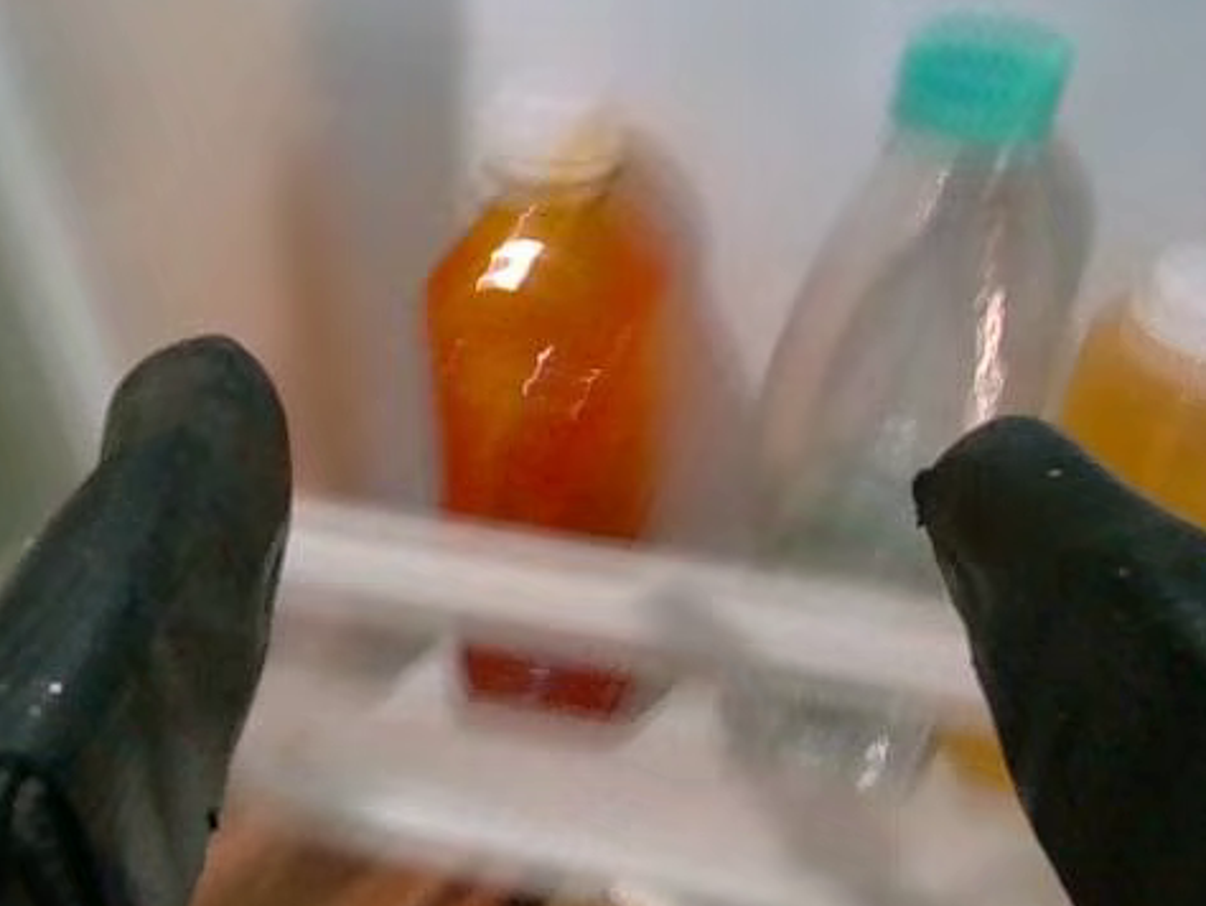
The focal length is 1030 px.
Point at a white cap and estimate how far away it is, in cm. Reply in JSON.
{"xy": [540, 136], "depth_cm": 22.1}
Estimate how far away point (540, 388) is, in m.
0.238
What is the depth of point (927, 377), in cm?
21.0
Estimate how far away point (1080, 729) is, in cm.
7.5
